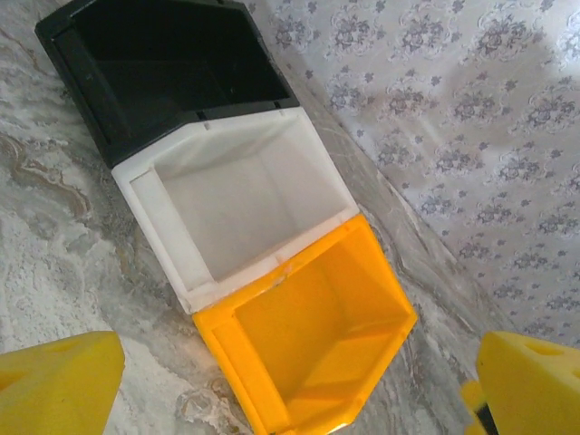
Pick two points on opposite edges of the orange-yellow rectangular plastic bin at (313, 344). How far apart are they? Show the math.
Real size ~ 12.0 cm
Edges: (278, 268), (357, 413)
Size in pixels = sqrt((357 - 278)**2 + (413 - 268)**2) = 165 px
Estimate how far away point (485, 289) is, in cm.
66.1
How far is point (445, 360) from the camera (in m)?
0.49
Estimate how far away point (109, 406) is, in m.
0.09
